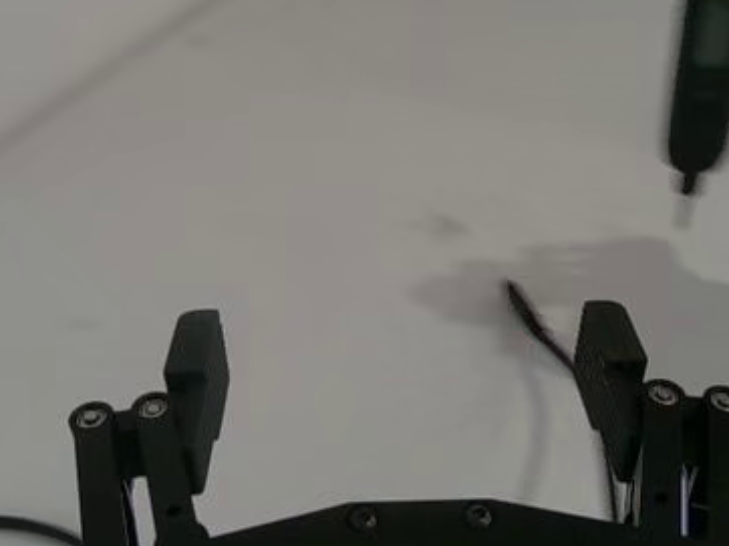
Query: How far away does the spot at (478, 285) sit from the point where this was shot? (Unit: cm)
Result: Around 37.1 centimeters
Query: Tell me how far into the scene the spot at (599, 156) sits, measured from the camera. (Unit: cm)
Result: Around 43.2 centimeters
Query: Where along the depth axis is the spot at (699, 93), counting from the camera? (Unit: cm)
Result: Around 25.3 centimeters
Query: What's the depth to the spot at (238, 335)? (Unit: cm)
Result: Around 36.7 centimeters
Query: Camera-to-spot at (307, 25) range? (Unit: cm)
Result: Around 58.7 centimeters
Query: Distance, the spot at (419, 369) to the spot at (238, 335)? (Unit: cm)
Result: Around 8.7 centimeters
Query: nearer the camera? the spot at (357, 528) or the spot at (419, 369)
Result: The spot at (357, 528)
Query: What's the spatial distance between the spot at (307, 25) and the spot at (478, 285)? (Unit: cm)
Result: Around 30.1 centimeters
